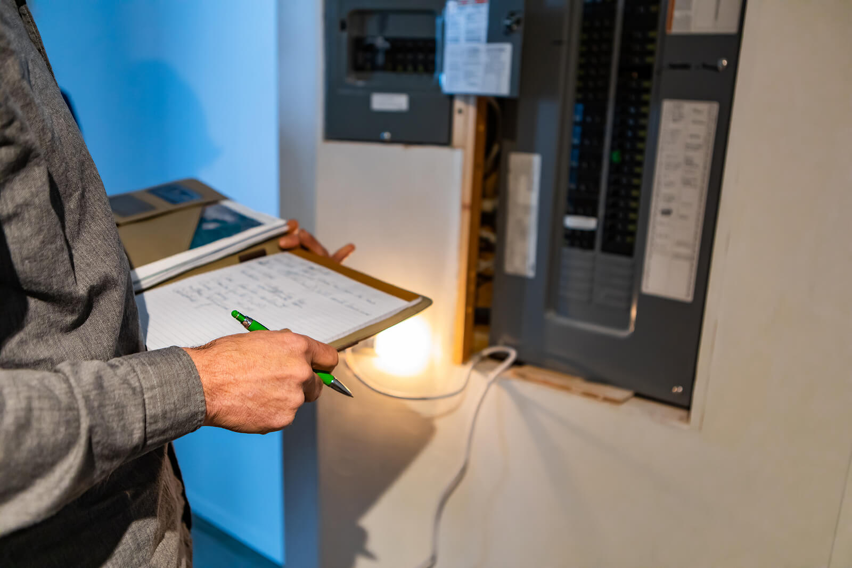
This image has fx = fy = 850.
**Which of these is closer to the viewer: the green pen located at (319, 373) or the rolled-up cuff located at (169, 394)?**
The rolled-up cuff.

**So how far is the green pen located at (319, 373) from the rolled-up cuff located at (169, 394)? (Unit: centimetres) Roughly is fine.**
17 centimetres.

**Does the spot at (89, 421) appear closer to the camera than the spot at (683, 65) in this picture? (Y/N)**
Y.

